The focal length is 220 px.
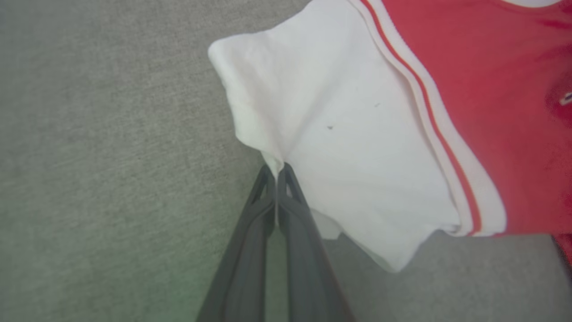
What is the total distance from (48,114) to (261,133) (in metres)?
0.112

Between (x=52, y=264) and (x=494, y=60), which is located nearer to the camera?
(x=52, y=264)

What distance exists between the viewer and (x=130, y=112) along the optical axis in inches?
4.27

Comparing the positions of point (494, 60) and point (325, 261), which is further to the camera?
point (494, 60)

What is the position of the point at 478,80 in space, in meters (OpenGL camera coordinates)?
(0.115, 0.044, -0.125)

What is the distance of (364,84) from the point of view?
0.123 metres

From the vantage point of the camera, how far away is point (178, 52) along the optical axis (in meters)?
0.119

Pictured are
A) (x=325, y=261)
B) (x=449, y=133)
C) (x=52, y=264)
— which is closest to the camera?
(x=325, y=261)

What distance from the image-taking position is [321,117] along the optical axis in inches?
4.56

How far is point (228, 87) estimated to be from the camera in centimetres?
10.9

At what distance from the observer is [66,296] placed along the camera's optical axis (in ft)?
0.289

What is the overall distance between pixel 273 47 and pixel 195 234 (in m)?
0.103

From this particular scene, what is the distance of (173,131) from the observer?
0.107 m

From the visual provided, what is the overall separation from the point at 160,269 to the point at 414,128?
0.144 meters

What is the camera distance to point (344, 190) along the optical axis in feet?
0.358

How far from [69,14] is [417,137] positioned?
0.721 ft

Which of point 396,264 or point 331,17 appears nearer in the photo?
point 396,264

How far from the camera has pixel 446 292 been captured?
9.9 centimetres

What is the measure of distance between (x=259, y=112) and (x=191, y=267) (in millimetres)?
76

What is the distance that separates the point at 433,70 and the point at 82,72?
197 millimetres

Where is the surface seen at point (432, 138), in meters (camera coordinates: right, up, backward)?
(0.081, 0.009, -0.118)

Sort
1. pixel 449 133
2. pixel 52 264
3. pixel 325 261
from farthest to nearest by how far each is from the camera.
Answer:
pixel 449 133 > pixel 52 264 > pixel 325 261

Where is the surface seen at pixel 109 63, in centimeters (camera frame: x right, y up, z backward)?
(-9.6, 4.9, -11.6)
